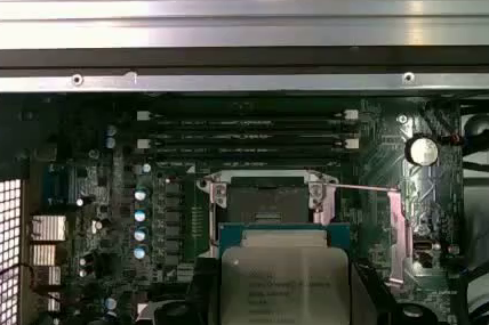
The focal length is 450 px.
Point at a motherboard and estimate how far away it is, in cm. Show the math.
Pixel: (142, 181)
Endpoints: (40, 206), (462, 209)
Size in pixels = √((462 − 40)² + (209 − 206)²) = 422 px
Actual size ≈ 30.4 cm
Depth = focal length × actual size / size in pixels = 450 × 30.4 / 422 = 32.4 cm
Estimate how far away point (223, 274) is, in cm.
14.8
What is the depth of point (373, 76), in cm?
18.5
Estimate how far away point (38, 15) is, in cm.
36.8
